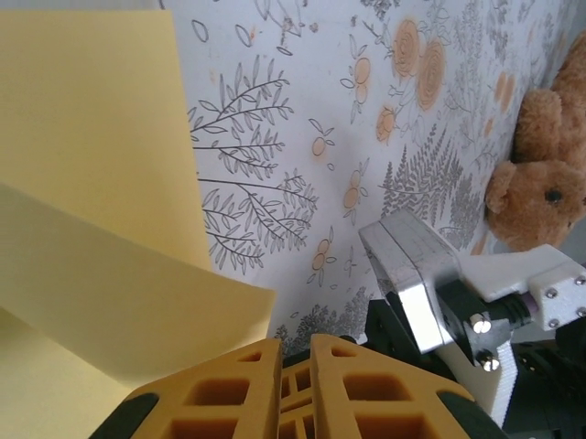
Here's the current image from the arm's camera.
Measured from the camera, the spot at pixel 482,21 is 26 cm away.
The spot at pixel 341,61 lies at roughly 15 cm from the camera.
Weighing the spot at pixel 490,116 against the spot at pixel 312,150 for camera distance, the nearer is the spot at pixel 312,150.
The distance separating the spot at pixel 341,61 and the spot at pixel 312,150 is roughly 4 cm.
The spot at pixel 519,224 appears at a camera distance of 43 cm.
